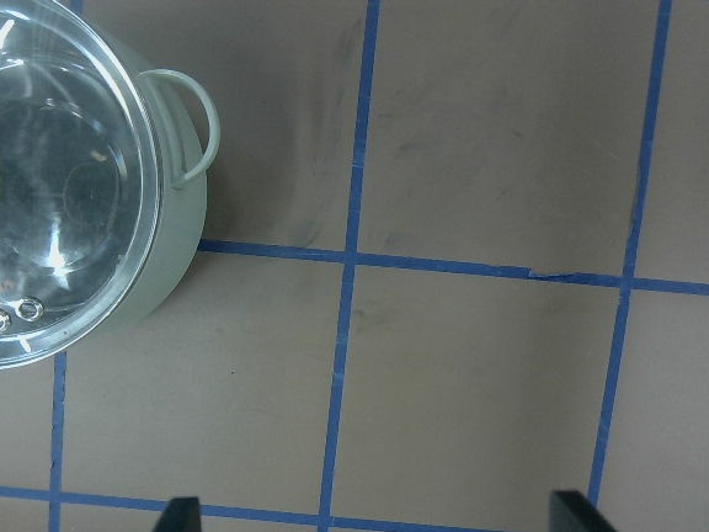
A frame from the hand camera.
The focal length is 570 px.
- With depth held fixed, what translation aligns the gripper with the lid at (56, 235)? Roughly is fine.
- 21 cm left / 8 cm up
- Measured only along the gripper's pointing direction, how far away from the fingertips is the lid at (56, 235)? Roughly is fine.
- around 25 cm
